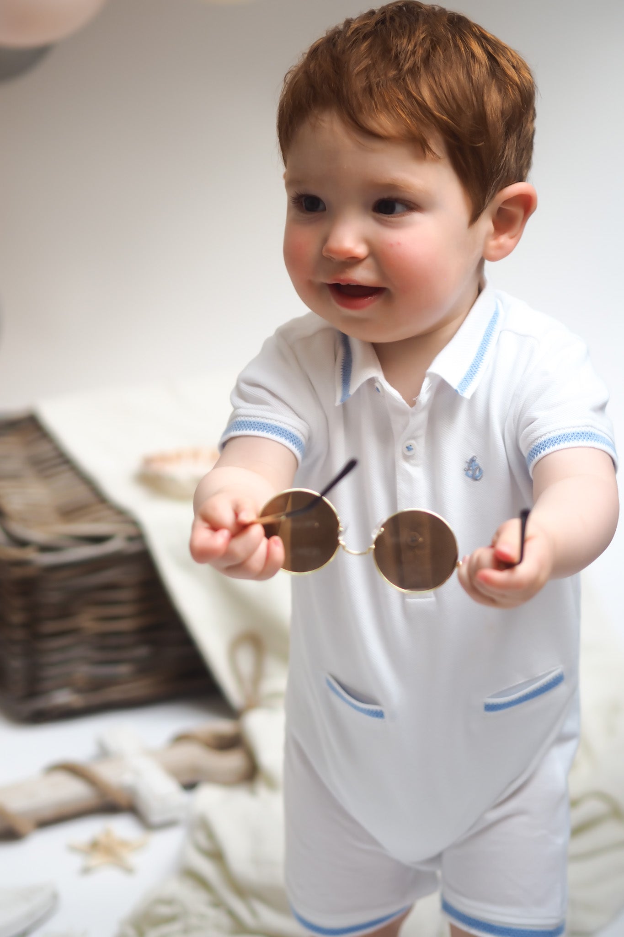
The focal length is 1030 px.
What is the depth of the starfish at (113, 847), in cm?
107.6
